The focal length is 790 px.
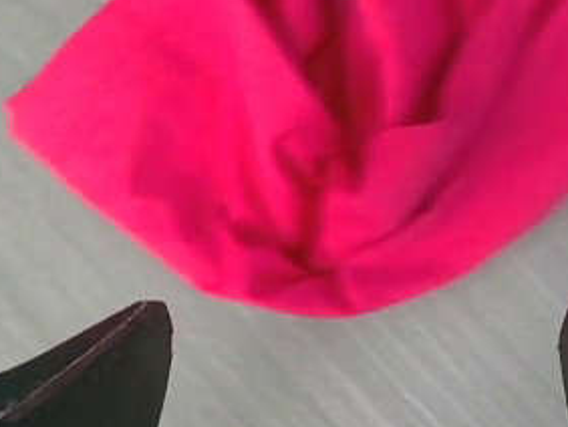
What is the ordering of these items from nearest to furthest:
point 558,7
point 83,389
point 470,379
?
point 83,389, point 558,7, point 470,379

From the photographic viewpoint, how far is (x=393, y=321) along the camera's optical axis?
0.312m

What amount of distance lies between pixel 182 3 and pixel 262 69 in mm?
50

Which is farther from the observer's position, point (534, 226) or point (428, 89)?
point (534, 226)

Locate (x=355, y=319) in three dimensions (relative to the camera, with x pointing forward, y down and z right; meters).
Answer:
(0.314, 0.042, 0.029)

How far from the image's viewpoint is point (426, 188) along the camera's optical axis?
268 mm

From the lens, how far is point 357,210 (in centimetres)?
27.6

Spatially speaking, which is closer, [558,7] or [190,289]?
[558,7]

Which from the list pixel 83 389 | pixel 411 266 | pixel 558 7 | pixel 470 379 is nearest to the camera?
pixel 83 389

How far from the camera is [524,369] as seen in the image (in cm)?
30.5

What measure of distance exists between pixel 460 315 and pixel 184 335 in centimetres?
11.3

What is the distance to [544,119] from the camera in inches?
10.43

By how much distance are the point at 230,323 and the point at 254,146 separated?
0.263 ft

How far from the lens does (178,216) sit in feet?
0.967

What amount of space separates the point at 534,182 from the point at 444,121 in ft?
0.143

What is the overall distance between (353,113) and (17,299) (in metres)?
0.164

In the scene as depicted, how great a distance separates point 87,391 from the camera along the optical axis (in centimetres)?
11.2

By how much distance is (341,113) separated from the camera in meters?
0.279

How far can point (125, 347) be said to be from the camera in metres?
0.127

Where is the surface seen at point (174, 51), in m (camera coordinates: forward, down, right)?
(0.295, -0.059, -0.039)

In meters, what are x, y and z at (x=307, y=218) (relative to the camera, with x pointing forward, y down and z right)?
(0.290, 0.002, 0.009)

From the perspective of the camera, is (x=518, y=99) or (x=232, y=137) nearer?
(x=518, y=99)

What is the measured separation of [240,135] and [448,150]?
7.7cm
